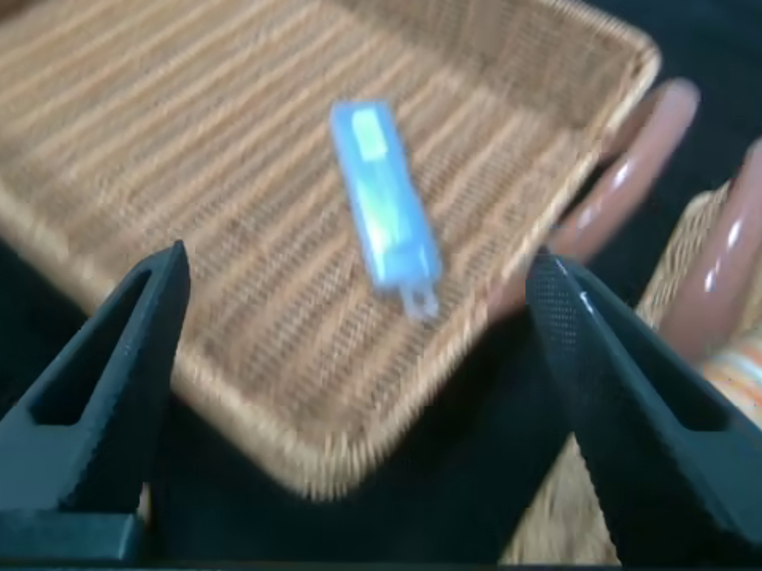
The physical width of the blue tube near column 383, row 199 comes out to 4 cm.
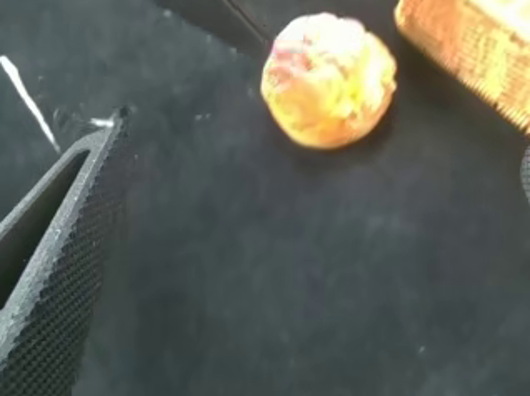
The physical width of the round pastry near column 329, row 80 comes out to 8 cm.
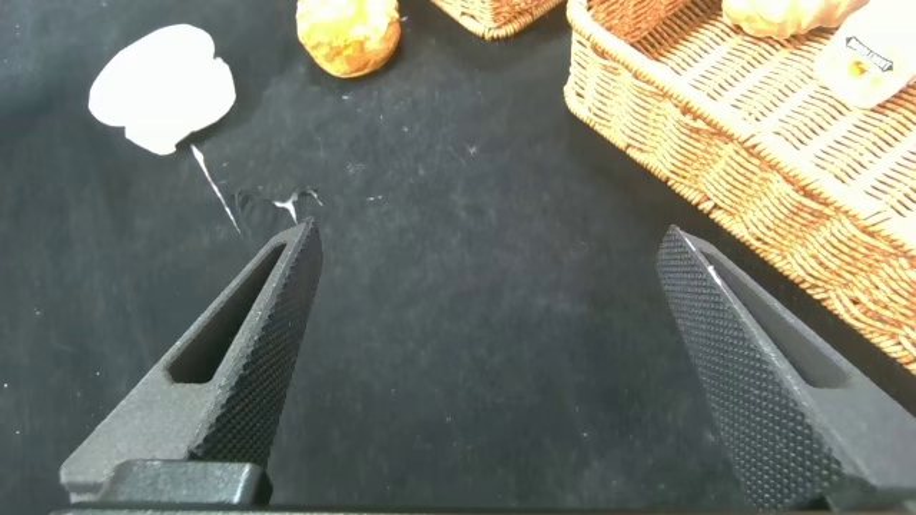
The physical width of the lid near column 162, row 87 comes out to 9 cm.
